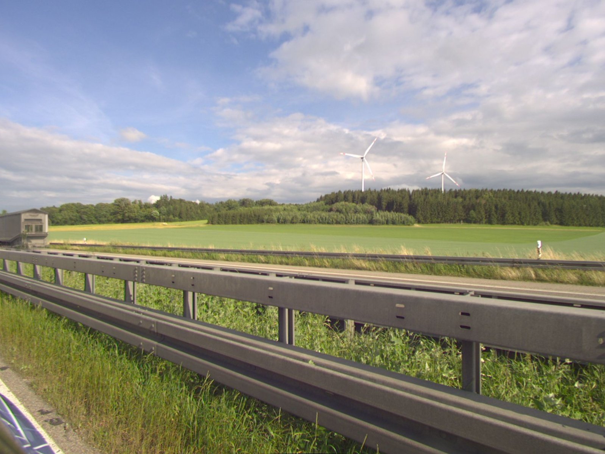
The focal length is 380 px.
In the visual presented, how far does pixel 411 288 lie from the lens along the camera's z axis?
451 inches

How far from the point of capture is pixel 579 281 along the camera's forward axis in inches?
480

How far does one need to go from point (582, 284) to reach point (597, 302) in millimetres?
3983

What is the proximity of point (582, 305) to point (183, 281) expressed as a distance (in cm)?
1210

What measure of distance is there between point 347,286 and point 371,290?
1024 millimetres

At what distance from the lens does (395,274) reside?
50.9 feet

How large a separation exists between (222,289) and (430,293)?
20.5 feet

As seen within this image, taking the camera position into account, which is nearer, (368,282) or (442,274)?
(368,282)

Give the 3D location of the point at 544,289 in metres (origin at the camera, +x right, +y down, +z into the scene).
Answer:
(6.93, 1.74, 10.68)

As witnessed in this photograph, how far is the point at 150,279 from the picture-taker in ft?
49.3

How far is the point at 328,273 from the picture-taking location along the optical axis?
628 inches

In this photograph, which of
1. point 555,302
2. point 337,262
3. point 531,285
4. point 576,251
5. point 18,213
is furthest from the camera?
point 18,213

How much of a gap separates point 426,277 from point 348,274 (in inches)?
120

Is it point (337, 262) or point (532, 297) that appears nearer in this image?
point (532, 297)

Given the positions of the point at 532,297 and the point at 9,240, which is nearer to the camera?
the point at 532,297

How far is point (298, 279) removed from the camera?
14.0 m

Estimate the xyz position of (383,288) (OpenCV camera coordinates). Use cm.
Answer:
(252, 182, 1155)

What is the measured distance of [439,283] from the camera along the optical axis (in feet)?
40.3

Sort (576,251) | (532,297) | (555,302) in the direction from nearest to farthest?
(555,302) < (532,297) < (576,251)

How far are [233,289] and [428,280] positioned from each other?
6.76m

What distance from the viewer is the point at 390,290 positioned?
437 inches

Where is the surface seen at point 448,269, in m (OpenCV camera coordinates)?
(5.97, 1.70, 15.26)

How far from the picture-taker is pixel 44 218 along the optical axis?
41.8 meters
